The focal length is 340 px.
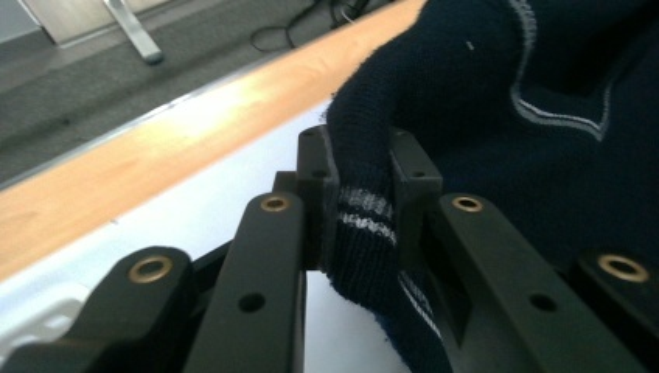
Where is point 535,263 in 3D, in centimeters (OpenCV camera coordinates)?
(3.8, 1.4, 6.2)

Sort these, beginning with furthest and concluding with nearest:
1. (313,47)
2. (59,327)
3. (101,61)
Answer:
(101,61) > (313,47) > (59,327)

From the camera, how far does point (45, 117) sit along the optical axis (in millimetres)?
1116

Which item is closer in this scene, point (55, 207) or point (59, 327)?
point (59, 327)

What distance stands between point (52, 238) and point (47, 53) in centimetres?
138.5

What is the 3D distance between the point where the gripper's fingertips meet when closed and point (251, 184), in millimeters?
203

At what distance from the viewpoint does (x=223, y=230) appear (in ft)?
0.898

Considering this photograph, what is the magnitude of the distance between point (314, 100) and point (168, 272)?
33.3 cm

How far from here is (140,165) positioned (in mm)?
322

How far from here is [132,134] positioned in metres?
0.339

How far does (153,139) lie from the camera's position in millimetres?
338

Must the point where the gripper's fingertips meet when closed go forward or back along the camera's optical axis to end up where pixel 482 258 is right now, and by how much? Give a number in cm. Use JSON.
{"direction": "back", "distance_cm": 4.5}

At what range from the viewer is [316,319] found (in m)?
0.245

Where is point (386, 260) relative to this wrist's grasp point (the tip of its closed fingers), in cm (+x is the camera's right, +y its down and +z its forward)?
(1.0, 2.4, -1.9)

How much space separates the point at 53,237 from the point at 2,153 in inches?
43.15

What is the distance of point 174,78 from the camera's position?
1.248 metres

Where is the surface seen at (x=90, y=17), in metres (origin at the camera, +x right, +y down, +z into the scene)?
(-0.979, -0.693, 1.372)

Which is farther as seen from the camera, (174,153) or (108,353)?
(174,153)

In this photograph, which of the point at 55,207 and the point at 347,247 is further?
the point at 55,207

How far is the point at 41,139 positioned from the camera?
3.523ft

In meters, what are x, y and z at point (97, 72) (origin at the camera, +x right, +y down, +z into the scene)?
(-0.855, -0.421, 1.230)

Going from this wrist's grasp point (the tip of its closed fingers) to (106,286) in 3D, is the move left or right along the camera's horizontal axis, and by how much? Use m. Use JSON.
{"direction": "left", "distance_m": 0.044}

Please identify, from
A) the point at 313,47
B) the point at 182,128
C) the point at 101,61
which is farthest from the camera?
the point at 101,61

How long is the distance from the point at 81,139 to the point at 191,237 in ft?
3.575

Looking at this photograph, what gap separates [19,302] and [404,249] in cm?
28.6

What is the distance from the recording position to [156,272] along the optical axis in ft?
0.211

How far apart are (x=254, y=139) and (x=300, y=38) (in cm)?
121.3
